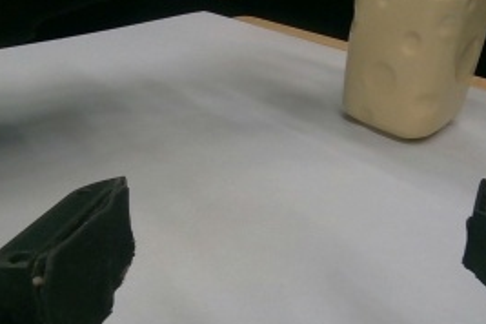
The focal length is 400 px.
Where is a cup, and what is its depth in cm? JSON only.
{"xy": [421, 26], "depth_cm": 26.6}
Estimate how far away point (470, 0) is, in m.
0.257
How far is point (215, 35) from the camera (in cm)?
56.6
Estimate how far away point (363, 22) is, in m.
0.294
